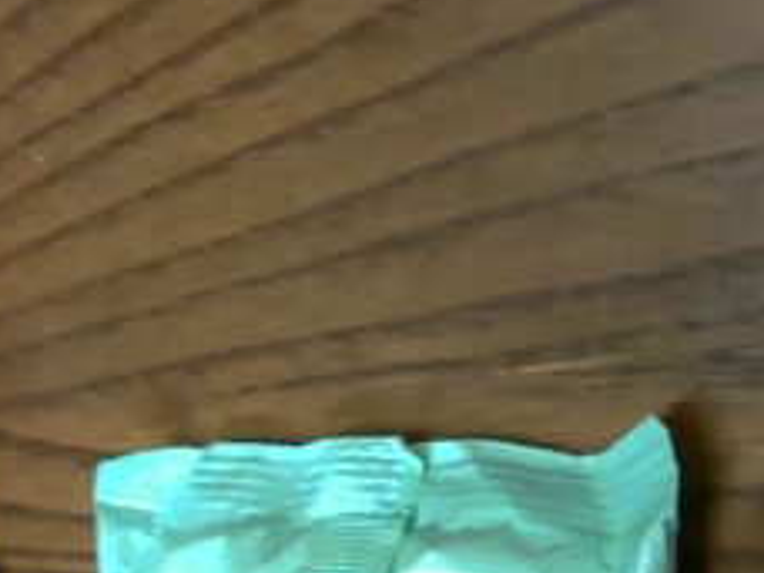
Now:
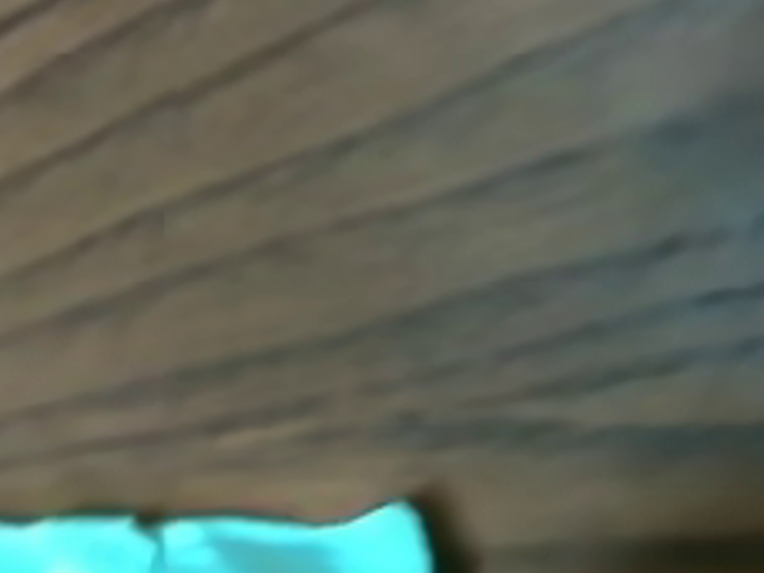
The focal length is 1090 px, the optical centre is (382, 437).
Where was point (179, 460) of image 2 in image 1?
[471, 387]
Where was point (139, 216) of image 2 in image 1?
[459, 155]
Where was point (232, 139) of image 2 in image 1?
[563, 84]
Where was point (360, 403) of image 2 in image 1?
[668, 340]
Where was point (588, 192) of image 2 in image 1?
out of view
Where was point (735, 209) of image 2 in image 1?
out of view
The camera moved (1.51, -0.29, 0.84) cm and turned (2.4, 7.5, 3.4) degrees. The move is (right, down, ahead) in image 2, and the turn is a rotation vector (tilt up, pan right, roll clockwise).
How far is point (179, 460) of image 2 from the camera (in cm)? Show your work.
Match in image 1: (471, 387)
Lens distortion: small
Corrected for the turn = (471, 387) rotated by (-2.4, -7.5, -3.4) degrees = (326, 432)
Shift in x = 326 − 179 = 147 px
Pixels from centre = 326 − 382 = -56 px
Depth = (focal length × move right − pixels from centre × move ahead) ÷ shift = (1090 × 1.51 − (-56) × 0.84) ÷ 147 = (1645.9 − (-47.04)) ÷ 147 = 1692.94 ÷ 147 = 11.5 cm
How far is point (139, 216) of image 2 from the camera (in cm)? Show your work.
Match in image 1: (459, 155)
Lens distortion: small
Corrected for the turn = (459, 155) rotated by (-2.4, -7.5, -3.4) degrees = (301, 203)
Shift in x = 301 − 139 = 162 px
Pixels from centre = 301 − 382 = -81 px
Depth = (focal length × move right − pixels from centre × move ahead) ÷ shift = (1090 × 1.51 − (-81) × 0.84) ÷ 162 = (1645.9 − (-68.04)) ÷ 162 = 1713.94 ÷ 162 = 10.6 cm
